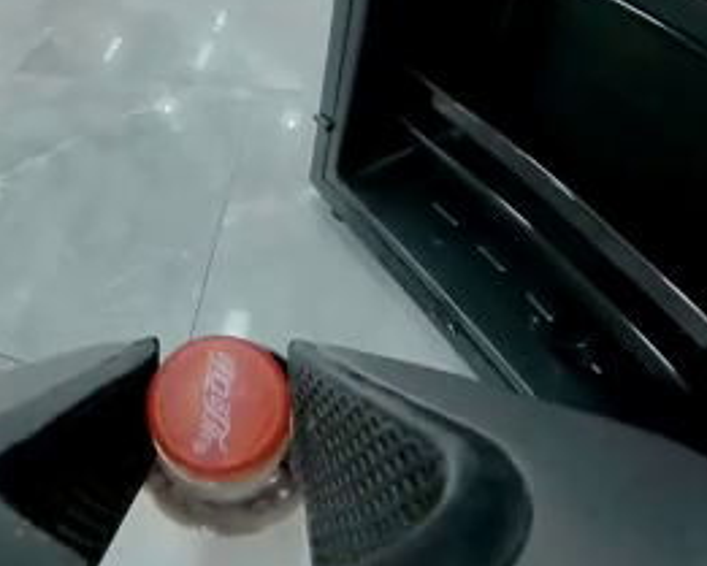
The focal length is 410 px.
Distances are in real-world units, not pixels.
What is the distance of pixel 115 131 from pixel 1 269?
21.1 cm

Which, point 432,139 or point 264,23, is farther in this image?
point 264,23

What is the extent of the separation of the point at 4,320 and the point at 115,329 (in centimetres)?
10.4

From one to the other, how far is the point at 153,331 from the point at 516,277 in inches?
11.04

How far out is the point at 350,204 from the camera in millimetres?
340

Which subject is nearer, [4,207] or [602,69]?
[602,69]

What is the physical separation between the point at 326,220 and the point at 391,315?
10.8cm

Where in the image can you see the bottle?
(209,545)

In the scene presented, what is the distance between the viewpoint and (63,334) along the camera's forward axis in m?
0.287

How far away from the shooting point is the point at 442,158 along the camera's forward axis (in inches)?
12.04

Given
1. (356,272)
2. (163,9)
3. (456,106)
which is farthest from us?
(163,9)

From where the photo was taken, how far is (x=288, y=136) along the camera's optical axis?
44.2 cm

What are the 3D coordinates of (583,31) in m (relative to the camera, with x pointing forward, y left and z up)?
(0.267, -0.186, 0.170)

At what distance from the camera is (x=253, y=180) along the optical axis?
15.80 inches

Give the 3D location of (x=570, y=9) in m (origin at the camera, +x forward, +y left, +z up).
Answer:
(0.262, -0.178, 0.187)

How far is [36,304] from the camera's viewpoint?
0.291 m

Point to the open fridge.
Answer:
[662,6]

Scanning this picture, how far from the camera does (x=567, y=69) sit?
293 mm

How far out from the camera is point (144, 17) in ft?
1.792
